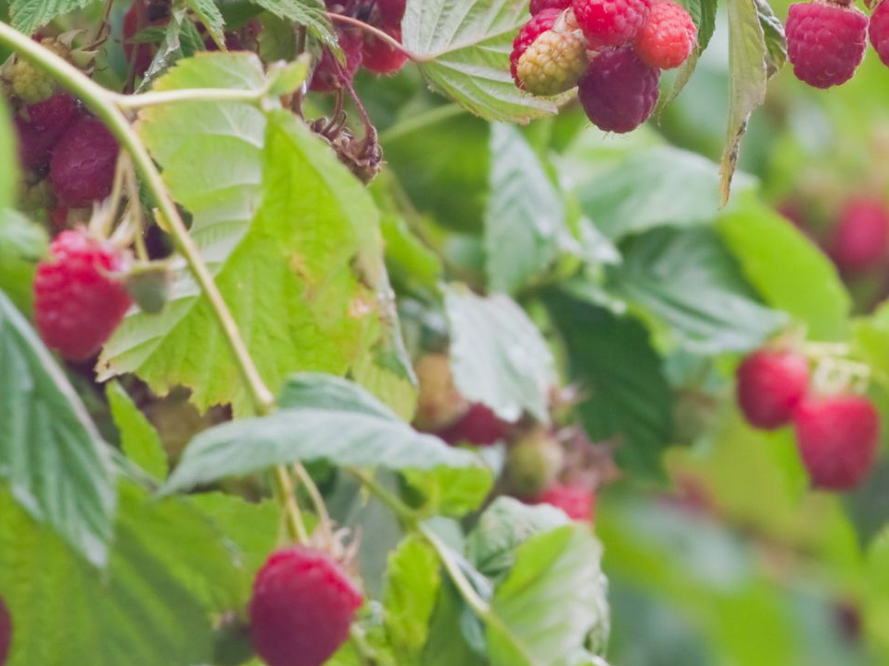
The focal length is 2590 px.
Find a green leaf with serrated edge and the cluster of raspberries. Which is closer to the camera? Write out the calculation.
Green leaf with serrated edge: pixel (317, 436), depth ≈ 43.1 cm
Cluster of raspberries: pixel (601, 40), depth ≈ 47.7 cm
Compare the depths: 43.1 < 47.7
Answer: green leaf with serrated edge
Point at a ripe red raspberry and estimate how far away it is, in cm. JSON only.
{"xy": [79, 294], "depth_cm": 43.8}
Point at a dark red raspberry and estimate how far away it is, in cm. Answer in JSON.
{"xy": [301, 610], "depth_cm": 44.4}
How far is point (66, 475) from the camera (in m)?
0.427
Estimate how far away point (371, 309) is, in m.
0.493
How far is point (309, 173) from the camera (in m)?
0.471
